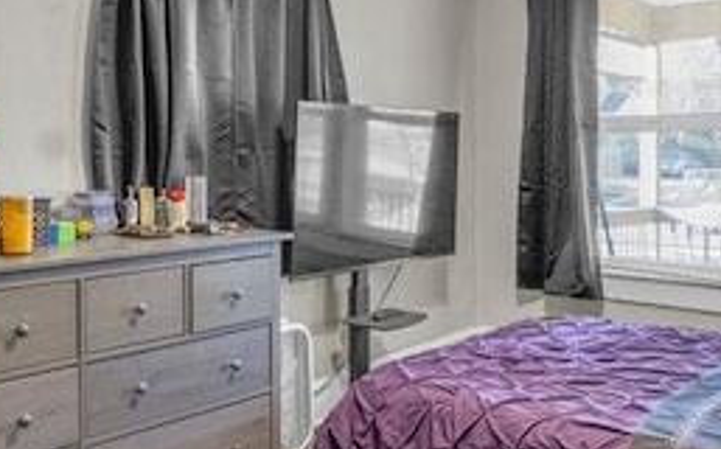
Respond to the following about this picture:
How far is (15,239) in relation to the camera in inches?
85.7

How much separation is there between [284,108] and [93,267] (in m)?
1.47

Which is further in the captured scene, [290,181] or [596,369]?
[290,181]

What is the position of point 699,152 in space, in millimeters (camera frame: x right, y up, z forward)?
(1623, 351, 4076)

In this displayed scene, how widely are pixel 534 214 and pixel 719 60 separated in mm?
1143

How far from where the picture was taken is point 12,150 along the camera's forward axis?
2.60 meters

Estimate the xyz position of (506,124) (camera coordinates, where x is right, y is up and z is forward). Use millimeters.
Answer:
(793, 555, 4604)

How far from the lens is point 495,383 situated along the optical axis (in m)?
2.72

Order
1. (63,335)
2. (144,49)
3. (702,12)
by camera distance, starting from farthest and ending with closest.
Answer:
(702,12) > (144,49) > (63,335)

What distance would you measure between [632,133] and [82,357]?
3.07m

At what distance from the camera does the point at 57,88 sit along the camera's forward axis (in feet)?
8.92

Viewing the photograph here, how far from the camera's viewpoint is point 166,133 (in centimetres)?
296

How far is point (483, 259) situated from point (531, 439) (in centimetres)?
234

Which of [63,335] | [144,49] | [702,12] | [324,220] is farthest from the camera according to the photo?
[702,12]

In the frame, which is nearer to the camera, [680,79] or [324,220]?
[324,220]

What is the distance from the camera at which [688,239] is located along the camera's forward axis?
4.12m

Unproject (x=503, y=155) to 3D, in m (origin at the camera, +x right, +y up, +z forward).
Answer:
(0.78, 0.39, 4.61)

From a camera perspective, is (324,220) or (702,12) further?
(702,12)

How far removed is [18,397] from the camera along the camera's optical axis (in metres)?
2.06

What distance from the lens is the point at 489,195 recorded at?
15.3ft

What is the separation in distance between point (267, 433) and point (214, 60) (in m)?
1.41

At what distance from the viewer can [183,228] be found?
275 cm

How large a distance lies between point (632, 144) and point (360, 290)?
167 cm
